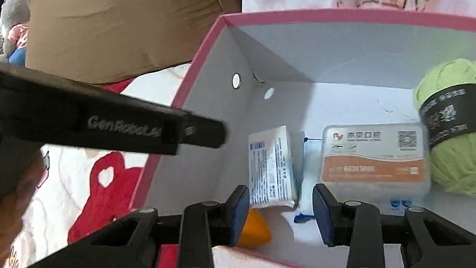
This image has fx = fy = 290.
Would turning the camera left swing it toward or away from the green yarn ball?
Away from
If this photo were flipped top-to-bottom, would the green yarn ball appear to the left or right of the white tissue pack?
Right
